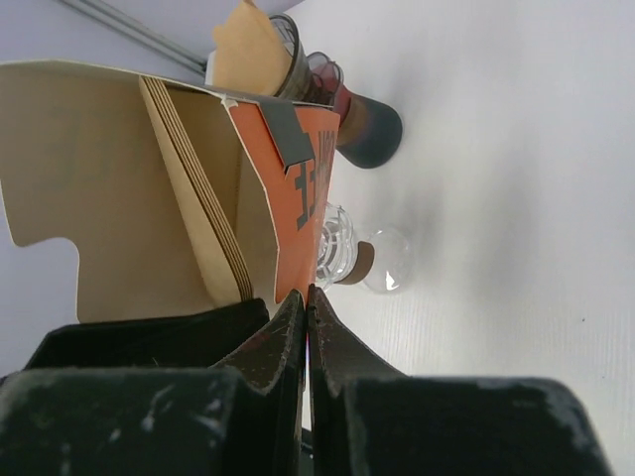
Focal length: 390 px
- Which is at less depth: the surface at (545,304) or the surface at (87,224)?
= surface at (87,224)
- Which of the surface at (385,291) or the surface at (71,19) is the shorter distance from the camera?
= surface at (385,291)
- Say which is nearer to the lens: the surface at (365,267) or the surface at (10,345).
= surface at (365,267)
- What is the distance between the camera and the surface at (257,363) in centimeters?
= 7.7
